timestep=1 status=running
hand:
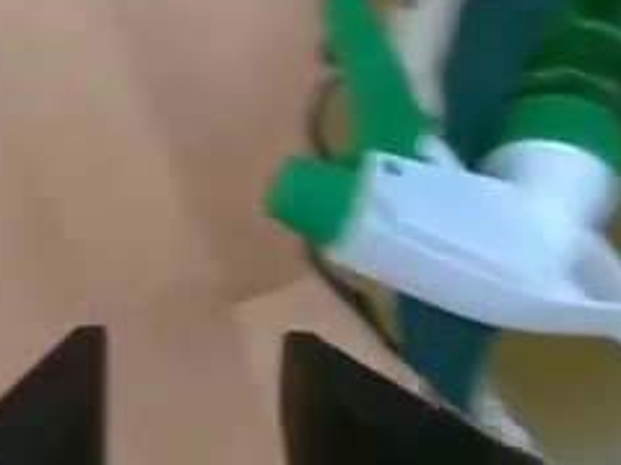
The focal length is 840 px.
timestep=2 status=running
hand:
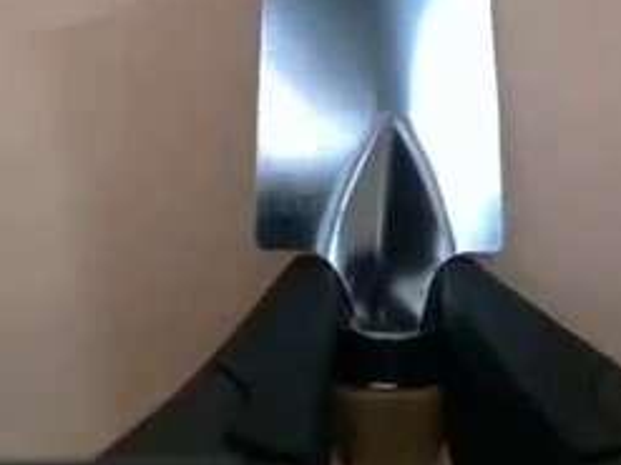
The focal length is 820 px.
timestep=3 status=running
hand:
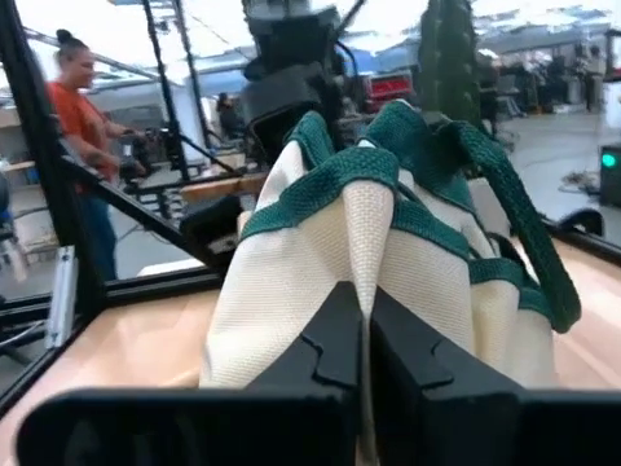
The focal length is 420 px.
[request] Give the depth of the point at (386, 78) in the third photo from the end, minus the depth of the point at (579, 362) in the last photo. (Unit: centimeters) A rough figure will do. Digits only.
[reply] -17
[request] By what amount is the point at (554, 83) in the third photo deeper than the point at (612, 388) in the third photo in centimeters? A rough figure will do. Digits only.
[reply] 400
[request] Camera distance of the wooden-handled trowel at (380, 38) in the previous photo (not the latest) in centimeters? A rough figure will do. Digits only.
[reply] 10
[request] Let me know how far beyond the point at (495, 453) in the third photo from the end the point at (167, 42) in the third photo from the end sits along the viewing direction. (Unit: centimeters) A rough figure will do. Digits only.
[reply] 22
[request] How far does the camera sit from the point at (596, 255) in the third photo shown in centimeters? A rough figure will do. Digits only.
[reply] 55
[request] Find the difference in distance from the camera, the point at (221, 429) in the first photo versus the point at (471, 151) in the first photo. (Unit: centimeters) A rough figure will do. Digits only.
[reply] 12
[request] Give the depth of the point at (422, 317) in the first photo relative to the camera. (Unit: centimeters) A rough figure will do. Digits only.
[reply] 18
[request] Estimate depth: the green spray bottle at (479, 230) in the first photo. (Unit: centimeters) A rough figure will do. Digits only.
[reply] 17
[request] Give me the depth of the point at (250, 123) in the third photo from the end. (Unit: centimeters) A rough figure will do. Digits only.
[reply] 30
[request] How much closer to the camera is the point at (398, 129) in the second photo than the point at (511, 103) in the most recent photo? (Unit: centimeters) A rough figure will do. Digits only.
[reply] 447
